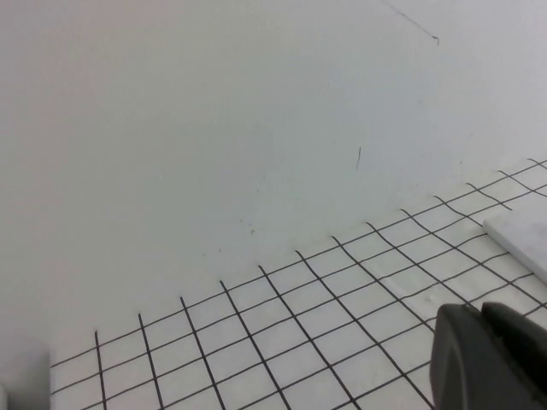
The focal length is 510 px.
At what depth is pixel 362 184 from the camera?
2.116 feet

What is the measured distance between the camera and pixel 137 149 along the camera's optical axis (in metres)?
0.513

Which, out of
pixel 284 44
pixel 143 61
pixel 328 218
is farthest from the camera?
pixel 328 218

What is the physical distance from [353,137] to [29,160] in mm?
346

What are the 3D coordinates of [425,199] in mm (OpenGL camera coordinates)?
(201, 10, -685)

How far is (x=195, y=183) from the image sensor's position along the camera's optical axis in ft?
1.824

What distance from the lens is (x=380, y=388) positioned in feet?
1.441

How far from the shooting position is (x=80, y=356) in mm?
569

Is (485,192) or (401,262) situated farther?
(485,192)

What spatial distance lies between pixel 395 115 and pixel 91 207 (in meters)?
0.355

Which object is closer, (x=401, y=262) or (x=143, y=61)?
(x=143, y=61)

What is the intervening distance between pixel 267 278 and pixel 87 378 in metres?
0.222

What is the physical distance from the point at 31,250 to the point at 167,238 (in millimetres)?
139

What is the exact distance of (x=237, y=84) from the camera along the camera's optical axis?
520 mm

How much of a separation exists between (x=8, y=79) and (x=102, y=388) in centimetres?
30.6

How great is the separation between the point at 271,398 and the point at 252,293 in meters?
0.158

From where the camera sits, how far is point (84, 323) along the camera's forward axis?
0.592 metres

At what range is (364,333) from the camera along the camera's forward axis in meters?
0.499

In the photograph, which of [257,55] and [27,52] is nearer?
[27,52]

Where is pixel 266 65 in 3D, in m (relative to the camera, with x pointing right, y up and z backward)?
(-0.009, 0.144, -0.521)

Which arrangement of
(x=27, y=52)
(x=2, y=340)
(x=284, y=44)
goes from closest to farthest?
(x=27, y=52), (x=284, y=44), (x=2, y=340)

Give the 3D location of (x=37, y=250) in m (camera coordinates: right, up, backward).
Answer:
(-0.243, -0.045, -0.527)

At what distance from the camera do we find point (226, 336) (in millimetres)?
544
